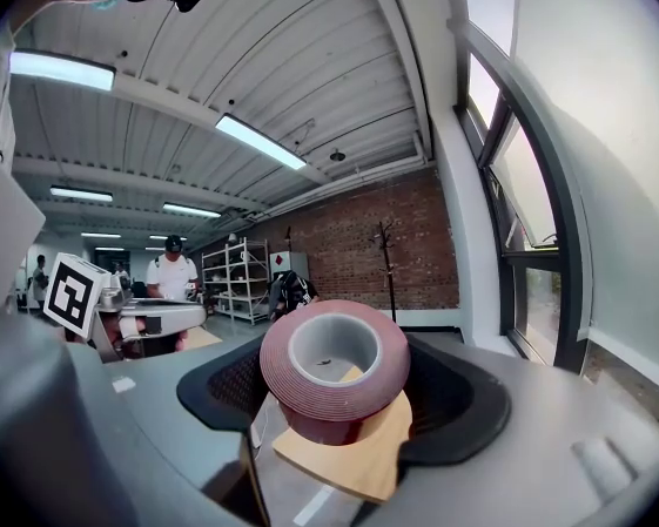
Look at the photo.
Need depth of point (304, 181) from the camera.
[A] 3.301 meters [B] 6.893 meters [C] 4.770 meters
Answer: A
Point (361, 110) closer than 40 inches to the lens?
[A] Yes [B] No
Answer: B
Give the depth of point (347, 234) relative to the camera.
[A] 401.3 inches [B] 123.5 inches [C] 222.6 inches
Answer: B
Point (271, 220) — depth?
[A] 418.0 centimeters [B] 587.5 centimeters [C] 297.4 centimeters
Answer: A
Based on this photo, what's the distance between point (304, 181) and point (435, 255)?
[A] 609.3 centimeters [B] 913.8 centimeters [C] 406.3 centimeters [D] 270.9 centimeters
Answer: D
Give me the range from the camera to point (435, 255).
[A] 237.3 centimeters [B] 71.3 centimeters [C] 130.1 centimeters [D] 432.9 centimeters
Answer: A
